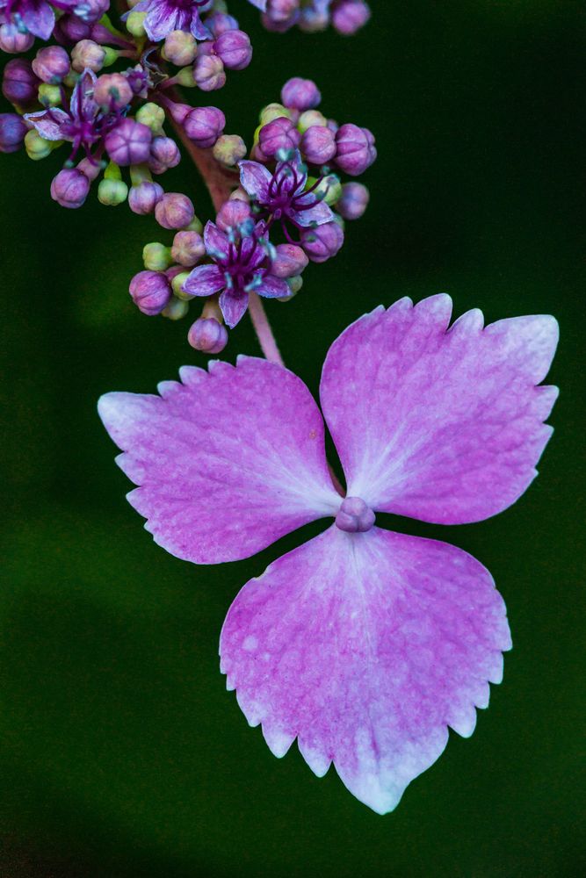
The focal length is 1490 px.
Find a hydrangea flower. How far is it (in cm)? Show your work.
Pixel: (358, 579)
Opposite edges: (344, 783), (365, 316)
Apparent span = √((365 - 344)² + (783 - 316)²) = 467 px
Physical span ≈ 4.1 cm
Depth = focal length × physical span / apparent span = 1490 × 4.1 / 467 = 13.1 cm
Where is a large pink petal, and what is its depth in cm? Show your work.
Pixel: (367, 653)
Opposite edges: (227, 685), (507, 624)
Apparent span = √((507 - 227)² + (685 - 624)²) = 287 px
Physical span ≈ 2.5 cm
Depth = focal length × physical span / apparent span = 1490 × 2.5 / 287 = 13.0 cm
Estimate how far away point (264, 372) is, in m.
0.12
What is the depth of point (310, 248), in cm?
12.3
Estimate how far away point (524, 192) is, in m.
0.16
